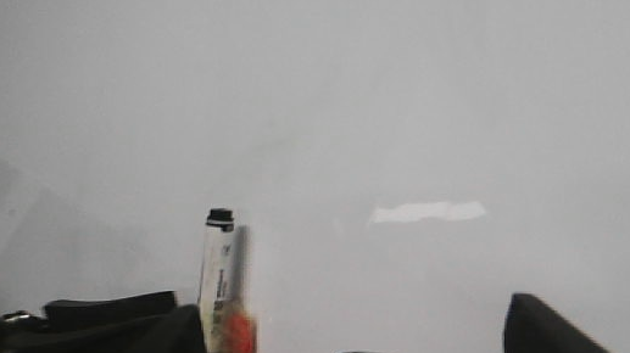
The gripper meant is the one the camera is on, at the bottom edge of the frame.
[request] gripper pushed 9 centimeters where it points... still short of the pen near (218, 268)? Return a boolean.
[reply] true
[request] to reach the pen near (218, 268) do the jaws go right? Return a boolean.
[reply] false
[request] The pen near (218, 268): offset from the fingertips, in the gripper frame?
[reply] 7.6 centimeters left, then 9.7 centimeters down, then 20.7 centimeters forward
